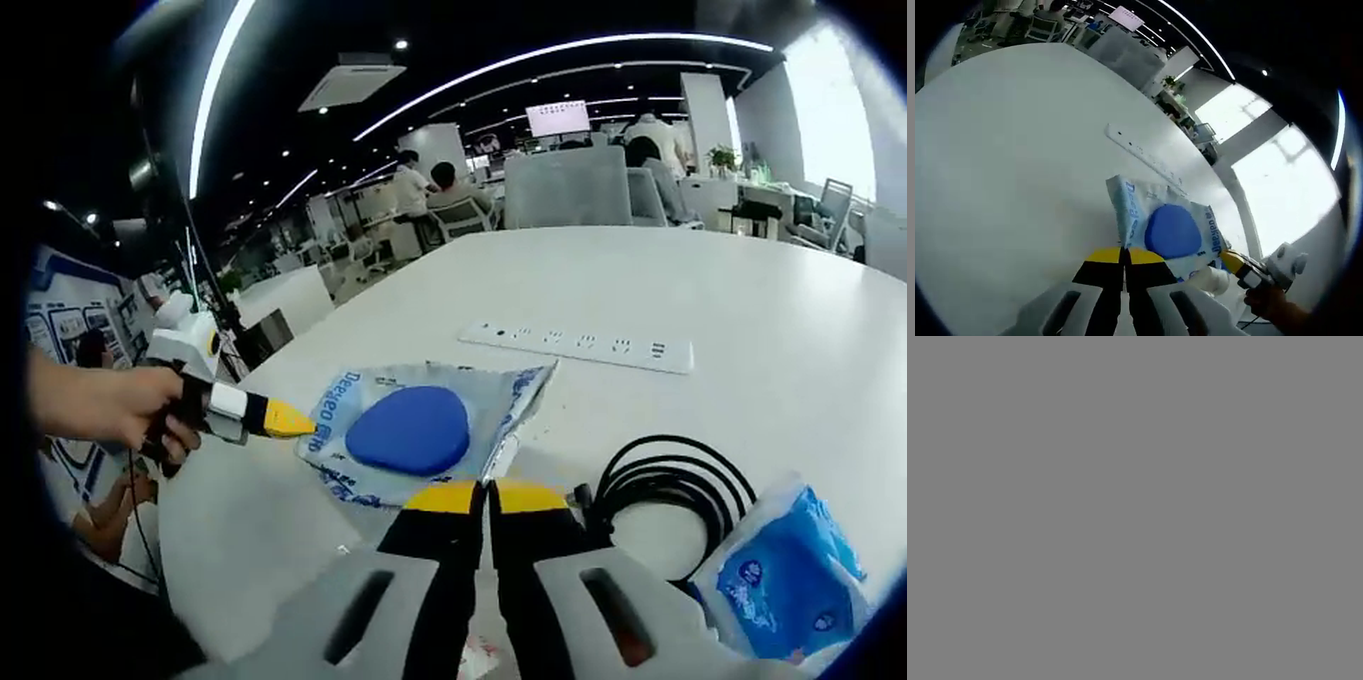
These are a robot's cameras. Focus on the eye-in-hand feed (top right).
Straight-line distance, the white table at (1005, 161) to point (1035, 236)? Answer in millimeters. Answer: 95 millimeters
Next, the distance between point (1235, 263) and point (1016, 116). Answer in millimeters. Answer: 404 millimeters
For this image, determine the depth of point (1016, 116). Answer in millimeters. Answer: 159 millimeters
